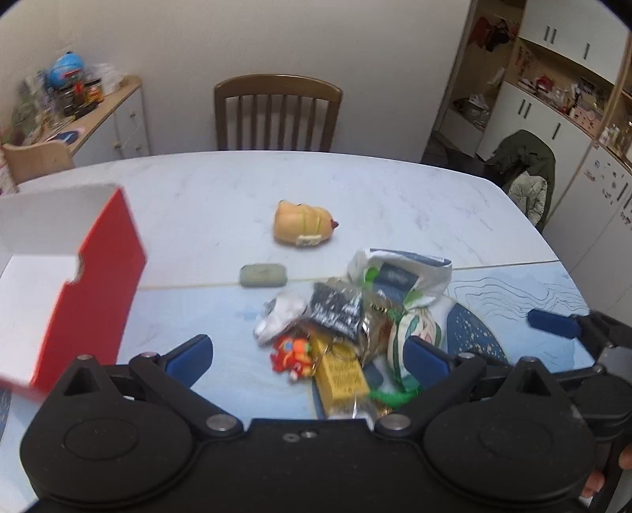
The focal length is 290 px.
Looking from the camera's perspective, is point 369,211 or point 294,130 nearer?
point 369,211

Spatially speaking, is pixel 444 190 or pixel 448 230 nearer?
pixel 448 230

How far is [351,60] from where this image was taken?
83.7cm

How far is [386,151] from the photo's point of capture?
3.685ft

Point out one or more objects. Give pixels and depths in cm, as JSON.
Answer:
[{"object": "yellow packet", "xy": [342, 379], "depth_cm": 21.5}, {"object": "orange toy", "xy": [292, 353], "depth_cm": 24.0}]

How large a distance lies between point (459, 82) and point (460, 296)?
97.63 inches

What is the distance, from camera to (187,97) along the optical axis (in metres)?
0.847

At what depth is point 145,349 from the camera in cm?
23.2

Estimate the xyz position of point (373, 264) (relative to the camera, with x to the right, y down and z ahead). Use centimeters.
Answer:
(6.4, -0.3, 29.3)

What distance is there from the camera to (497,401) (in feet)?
0.192

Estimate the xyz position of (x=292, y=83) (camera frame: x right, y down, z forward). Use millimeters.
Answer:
(-58, -587, 804)

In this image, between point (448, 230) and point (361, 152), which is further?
point (361, 152)

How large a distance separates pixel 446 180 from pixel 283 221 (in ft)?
1.134

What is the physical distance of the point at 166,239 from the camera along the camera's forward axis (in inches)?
12.61

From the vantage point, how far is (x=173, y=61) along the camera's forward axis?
0.734m

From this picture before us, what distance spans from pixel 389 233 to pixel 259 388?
0.246 meters

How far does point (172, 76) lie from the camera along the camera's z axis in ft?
2.541

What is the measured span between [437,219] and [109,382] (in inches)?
16.82
